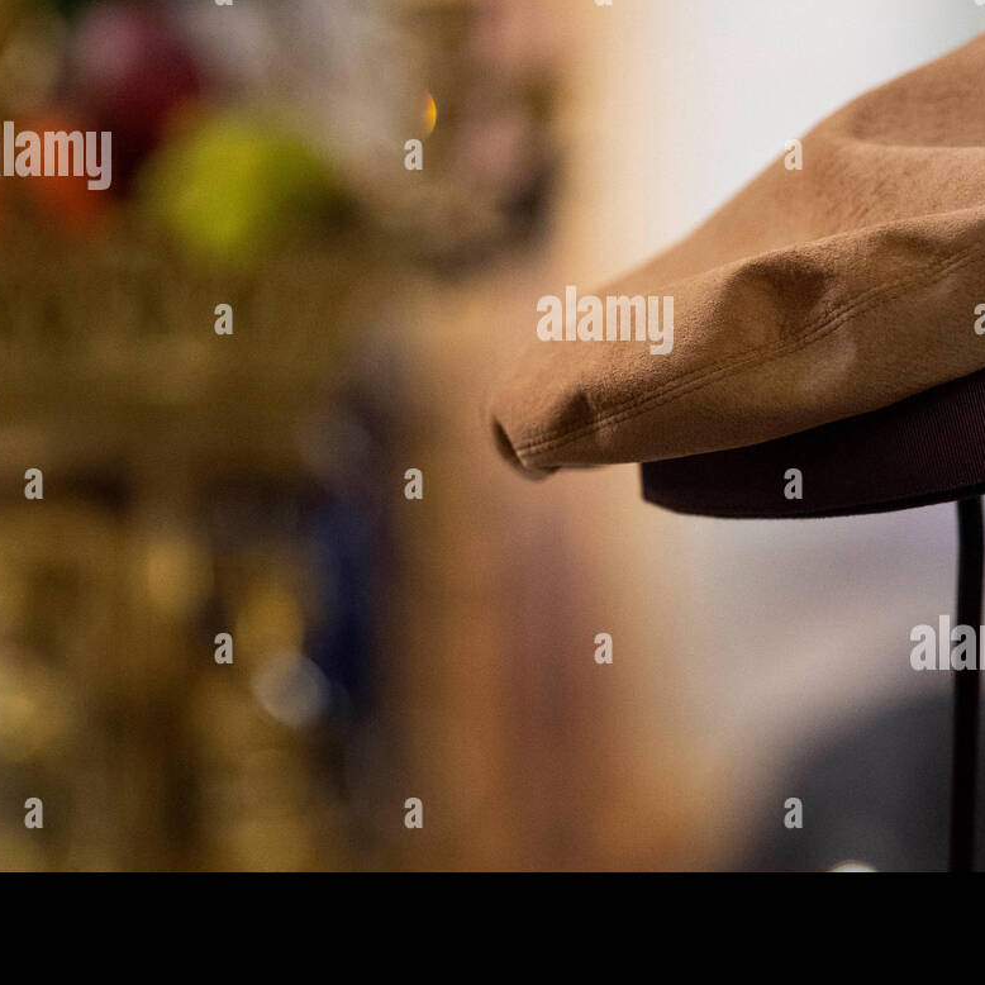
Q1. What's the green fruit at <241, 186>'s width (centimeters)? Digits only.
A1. 9.0

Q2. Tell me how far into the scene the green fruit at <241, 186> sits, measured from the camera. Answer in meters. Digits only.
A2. 1.007

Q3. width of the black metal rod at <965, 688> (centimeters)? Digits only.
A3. 0.7

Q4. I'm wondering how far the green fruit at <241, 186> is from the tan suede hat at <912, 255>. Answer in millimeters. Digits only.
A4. 447

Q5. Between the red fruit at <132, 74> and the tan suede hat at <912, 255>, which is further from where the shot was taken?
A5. red fruit

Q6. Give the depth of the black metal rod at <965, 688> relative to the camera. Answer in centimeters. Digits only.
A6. 70.2

